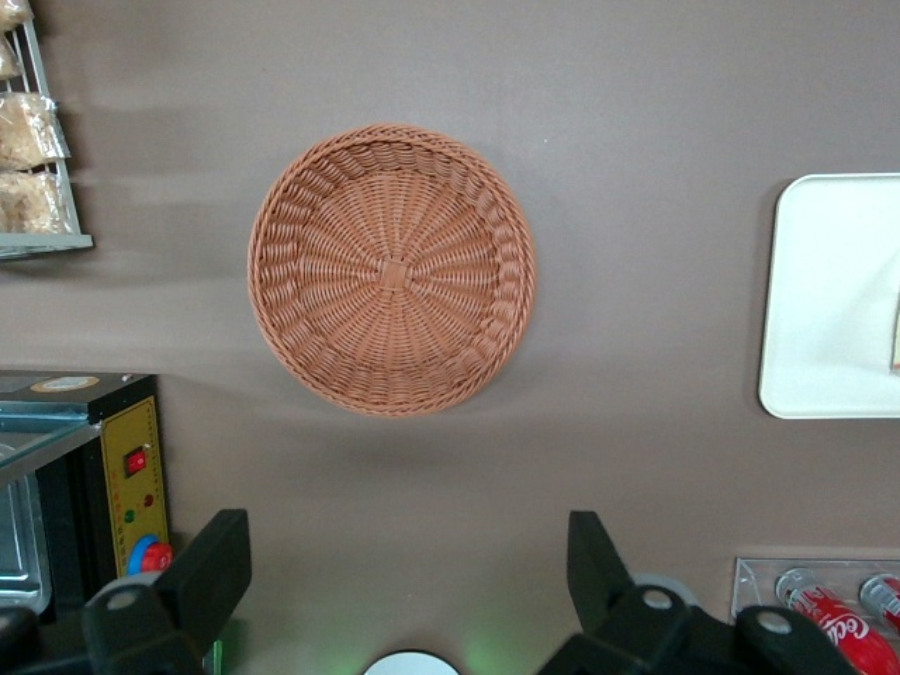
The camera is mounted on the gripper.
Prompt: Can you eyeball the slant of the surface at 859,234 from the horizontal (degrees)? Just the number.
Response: 0

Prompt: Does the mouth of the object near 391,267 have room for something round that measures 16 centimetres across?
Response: yes

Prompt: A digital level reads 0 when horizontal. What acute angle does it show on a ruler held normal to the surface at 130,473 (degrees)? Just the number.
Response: 1

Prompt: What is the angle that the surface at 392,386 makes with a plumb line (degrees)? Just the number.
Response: 42

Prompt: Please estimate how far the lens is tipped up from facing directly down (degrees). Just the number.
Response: 11

